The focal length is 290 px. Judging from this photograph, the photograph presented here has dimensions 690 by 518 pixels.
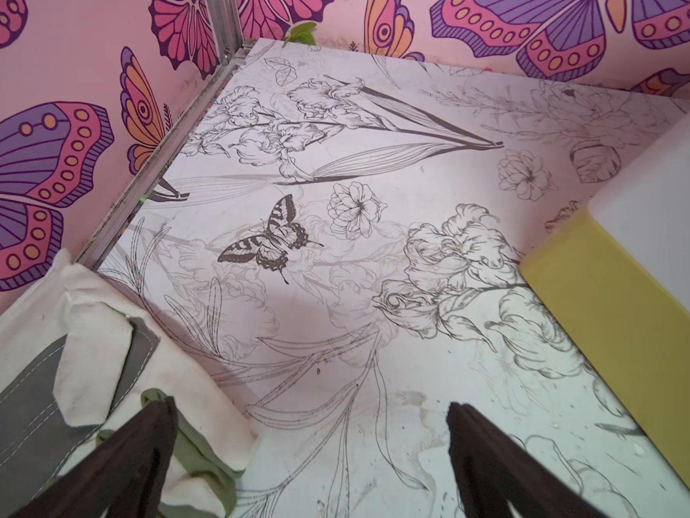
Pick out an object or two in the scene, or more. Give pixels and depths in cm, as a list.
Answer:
- cloth [45, 350]: 19.2 cm

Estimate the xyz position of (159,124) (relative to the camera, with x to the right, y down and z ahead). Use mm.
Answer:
(-257, -174, 371)

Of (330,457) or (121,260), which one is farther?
(121,260)

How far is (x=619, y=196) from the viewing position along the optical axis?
0.18 metres

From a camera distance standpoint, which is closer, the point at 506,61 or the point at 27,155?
the point at 27,155

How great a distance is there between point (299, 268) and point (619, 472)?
0.785 ft

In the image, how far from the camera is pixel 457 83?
376 mm

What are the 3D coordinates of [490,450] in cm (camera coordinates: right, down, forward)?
(3.8, 4.8, 8.4)

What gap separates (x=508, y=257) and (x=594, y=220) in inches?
2.99

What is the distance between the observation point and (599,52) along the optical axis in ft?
1.24

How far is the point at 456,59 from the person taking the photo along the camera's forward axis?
41.3 cm

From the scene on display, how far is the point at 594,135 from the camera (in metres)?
0.34

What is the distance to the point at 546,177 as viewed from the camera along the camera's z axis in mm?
311

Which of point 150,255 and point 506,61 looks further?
point 506,61

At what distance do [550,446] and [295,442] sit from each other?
161 millimetres

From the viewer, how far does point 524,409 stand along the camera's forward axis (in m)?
0.21

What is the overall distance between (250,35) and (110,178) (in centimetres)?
31.8

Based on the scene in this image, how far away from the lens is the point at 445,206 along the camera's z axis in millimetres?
286
